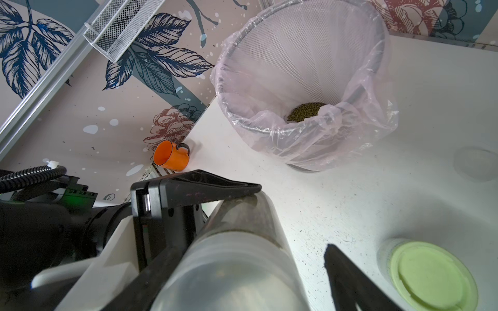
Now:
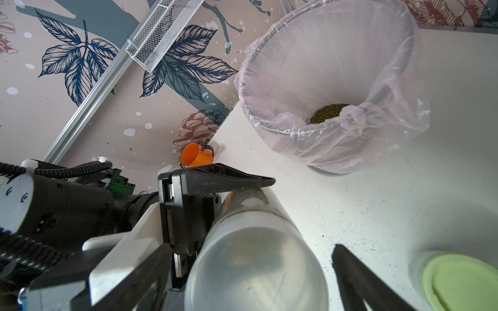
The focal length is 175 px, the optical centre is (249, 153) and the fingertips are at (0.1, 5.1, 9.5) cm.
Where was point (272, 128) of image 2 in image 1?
[251, 126]
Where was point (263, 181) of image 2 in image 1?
[250, 188]
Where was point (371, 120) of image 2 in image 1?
[347, 120]
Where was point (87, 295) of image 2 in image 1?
out of view
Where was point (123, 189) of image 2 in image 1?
[81, 200]
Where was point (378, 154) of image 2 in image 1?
[352, 152]
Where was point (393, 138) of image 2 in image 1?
[366, 137]
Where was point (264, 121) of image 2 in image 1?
[243, 119]
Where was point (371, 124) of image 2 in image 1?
[346, 124]
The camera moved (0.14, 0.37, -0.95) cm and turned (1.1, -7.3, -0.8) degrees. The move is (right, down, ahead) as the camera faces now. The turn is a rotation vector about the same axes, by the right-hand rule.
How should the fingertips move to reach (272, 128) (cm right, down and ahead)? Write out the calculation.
Same point in image 1: (251, 126)
Lens distortion: small
Corrected for the turn = (251, 126) rotated by (-1.1, 7.3, 0.8) degrees = (274, 129)
Parallax in x = 274 - 272 = 2 px, too small to triangulate
Depth by eye: about 24.4 cm
Right of the camera: about 3.2 cm
Down from the camera: about -3.3 cm
Offset = (right, down, depth) - fingertips = (3.2, -3.3, 24.4) - (0.1, 5.1, 9.5) = (3.1, -8.4, 14.9) cm
Is that point where the fingertips would close? no
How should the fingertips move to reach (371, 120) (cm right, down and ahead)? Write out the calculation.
Same point in image 1: (347, 120)
Lens distortion: small
Corrected for the turn = (347, 120) rotated by (-1.1, 7.3, 0.8) degrees = (379, 122)
Parallax in x = 379 - 371 = 8 px, too small to triangulate
Depth by eye: about 20.4 cm
Right of the camera: about 14.2 cm
Down from the camera: about -3.6 cm
Offset = (right, down, depth) - fingertips = (14.2, -3.6, 20.4) - (0.1, 5.1, 9.5) = (14.1, -8.7, 10.9) cm
Is that point where the fingertips would close? no
